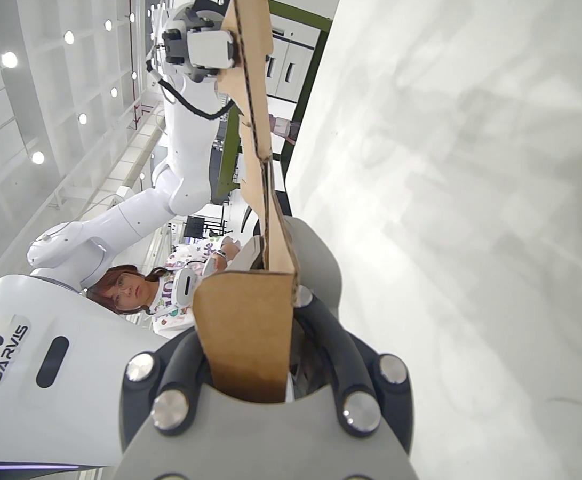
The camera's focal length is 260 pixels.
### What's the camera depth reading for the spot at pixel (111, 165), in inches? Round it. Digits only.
226

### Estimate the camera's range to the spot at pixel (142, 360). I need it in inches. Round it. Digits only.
3

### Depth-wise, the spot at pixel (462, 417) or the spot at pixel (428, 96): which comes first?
spot at pixel (462, 417)

